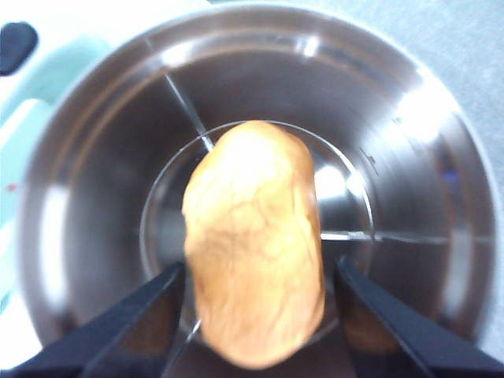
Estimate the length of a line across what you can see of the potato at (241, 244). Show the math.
Actual size ≈ 4.6 cm
Edge pixels: (185, 249), (319, 239)
Apparent size = √((319 - 185)² + (249 - 239)²) = 134 px
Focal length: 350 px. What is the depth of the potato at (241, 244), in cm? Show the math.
Distance from the camera = focal length × actual size / apparent size = 350 × 4.6 / 134 = 12.0 cm
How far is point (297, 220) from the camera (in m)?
0.117
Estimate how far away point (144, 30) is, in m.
0.117
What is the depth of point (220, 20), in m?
0.122
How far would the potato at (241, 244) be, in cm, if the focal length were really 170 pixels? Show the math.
Distance from the camera = focal length × actual size / apparent size = 170 × 4.6 / 134 = 5.8 cm
